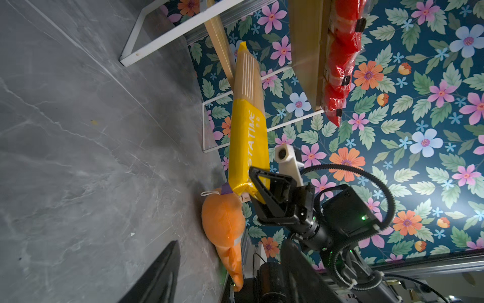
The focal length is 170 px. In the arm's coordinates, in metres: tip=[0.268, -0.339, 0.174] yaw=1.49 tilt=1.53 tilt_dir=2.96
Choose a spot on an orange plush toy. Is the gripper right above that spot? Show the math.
Orange plush toy: at (222, 216)
Spot straight below the gripper: (34, 299)
Offset right in the picture ≈ 0.168 m
Offset up in the picture ≈ 0.168 m
Picture right, in the arm's axes = (cos(yaw), sin(yaw)) = (cos(1.49), sin(1.49)) = (0.081, 0.997)
Picture up, in the arm's axes = (-sin(yaw), cos(yaw)) = (-0.997, 0.081)
Move = offset right * picture right + offset up * picture up = 0.168 * (0.081, 0.997) + 0.168 * (-0.997, 0.081) = (-0.154, 0.181) m
Goal = tip + move = (0.268, -0.339) + (-0.154, 0.181) = (0.114, -0.158) m
Length of the move = sqrt((-0.154)^2 + 0.181^2) = 0.238 m
Lined up (within 0.02 m)? 0.238 >= 0.02, so no
